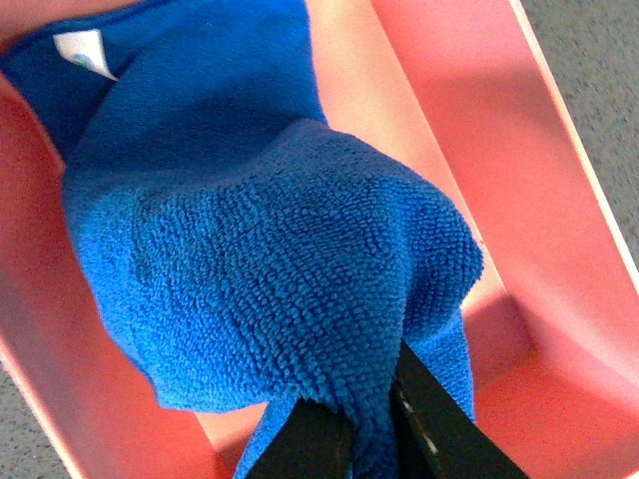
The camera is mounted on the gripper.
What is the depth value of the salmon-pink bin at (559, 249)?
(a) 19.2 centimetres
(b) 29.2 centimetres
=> (a)
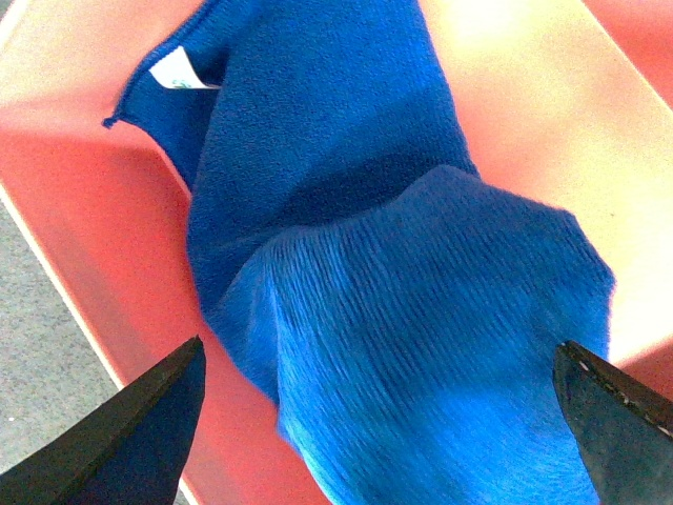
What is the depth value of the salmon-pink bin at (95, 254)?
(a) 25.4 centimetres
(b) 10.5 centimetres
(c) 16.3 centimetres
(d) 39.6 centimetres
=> (c)
